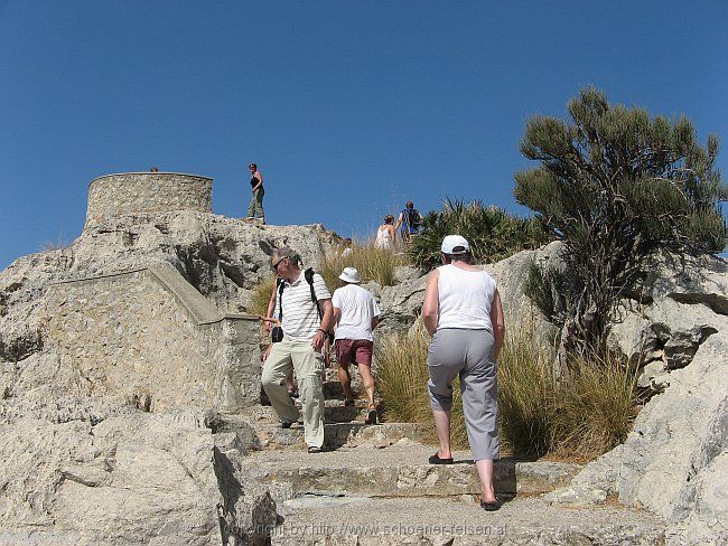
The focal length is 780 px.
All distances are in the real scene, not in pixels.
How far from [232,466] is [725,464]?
267 cm

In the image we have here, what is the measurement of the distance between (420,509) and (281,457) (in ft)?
5.72

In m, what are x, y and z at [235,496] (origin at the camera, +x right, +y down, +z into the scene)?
(-0.66, 1.15, 4.01)

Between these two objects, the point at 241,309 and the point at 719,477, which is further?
the point at 241,309

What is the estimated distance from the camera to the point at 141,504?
354cm

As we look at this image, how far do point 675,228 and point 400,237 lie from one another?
26.0 feet

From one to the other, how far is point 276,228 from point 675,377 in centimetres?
1247

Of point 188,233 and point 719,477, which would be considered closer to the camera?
point 719,477

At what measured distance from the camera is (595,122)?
761cm

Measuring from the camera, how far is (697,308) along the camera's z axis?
271 inches

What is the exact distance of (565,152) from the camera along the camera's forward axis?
7.74m

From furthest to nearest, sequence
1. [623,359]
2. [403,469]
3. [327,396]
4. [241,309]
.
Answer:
[241,309] > [327,396] > [623,359] > [403,469]

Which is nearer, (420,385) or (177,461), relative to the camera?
(177,461)

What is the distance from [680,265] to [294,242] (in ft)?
34.6

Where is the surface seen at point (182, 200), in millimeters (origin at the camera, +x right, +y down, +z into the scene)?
(-3870, -1536, 16578)

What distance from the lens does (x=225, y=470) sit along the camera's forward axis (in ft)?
13.7

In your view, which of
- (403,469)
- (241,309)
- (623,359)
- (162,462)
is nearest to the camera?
(162,462)

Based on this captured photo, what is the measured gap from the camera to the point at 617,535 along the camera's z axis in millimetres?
4277

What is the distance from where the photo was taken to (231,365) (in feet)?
27.3

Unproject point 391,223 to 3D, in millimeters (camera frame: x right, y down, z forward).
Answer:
(535, -971, 15195)

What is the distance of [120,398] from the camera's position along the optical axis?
30.3 ft

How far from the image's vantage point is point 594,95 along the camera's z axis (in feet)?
25.5

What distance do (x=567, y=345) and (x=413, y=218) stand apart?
25.7 ft
